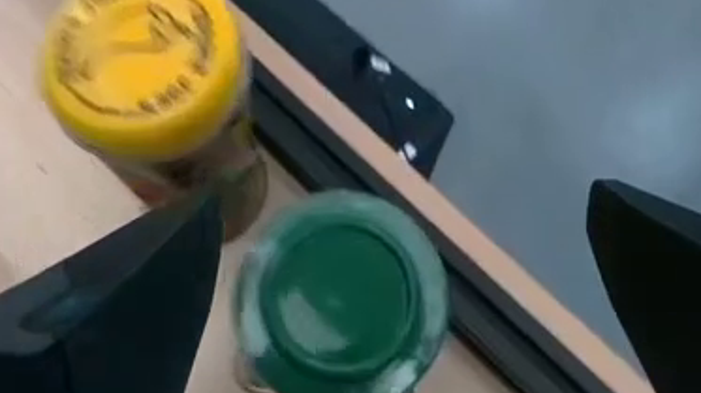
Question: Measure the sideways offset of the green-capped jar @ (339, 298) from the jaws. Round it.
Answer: Left by 1 centimetre

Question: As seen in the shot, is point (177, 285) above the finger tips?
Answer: No

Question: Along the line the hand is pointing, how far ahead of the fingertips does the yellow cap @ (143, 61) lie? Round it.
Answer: 4 centimetres

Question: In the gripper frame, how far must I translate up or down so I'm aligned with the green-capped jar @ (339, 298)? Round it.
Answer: Down by 3 centimetres

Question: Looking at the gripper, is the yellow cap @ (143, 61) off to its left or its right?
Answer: Left

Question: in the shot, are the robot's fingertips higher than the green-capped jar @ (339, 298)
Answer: Yes

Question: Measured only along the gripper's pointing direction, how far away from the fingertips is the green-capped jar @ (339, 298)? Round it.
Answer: 1 centimetre

